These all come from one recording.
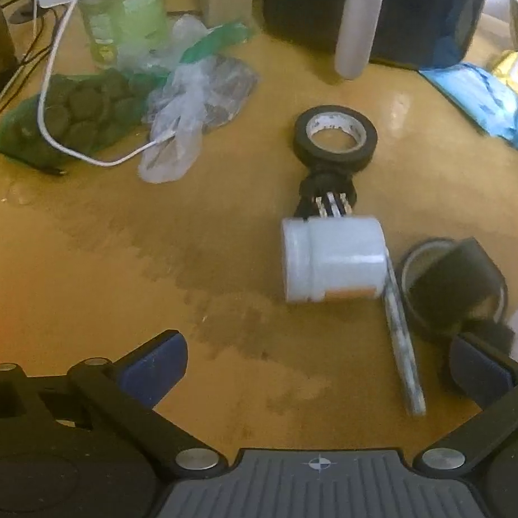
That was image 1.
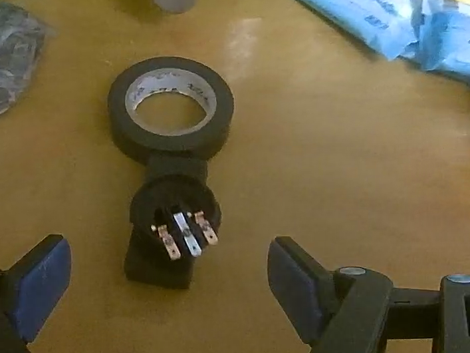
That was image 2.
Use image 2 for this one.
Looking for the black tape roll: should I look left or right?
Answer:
left
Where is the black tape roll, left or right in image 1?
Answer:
right
